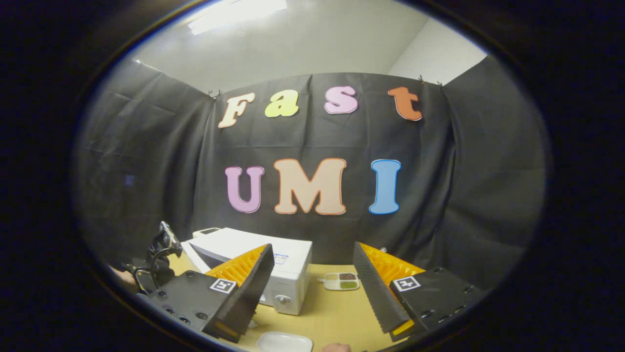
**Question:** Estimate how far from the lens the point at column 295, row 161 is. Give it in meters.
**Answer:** The point at column 295, row 161 sits about 0.814 meters away.

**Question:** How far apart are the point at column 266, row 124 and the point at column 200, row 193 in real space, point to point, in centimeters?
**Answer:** They're about 72.2 centimeters apart.

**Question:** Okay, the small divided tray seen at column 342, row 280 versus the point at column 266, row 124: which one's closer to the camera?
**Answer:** The small divided tray seen at column 342, row 280, by the look of it.

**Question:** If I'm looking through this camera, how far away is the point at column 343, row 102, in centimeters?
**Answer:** It's roughly 81.1 centimeters from the lens.

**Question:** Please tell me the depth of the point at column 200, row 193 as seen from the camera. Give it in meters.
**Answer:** Depth: 0.912 meters.

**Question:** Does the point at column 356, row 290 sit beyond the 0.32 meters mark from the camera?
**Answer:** yes

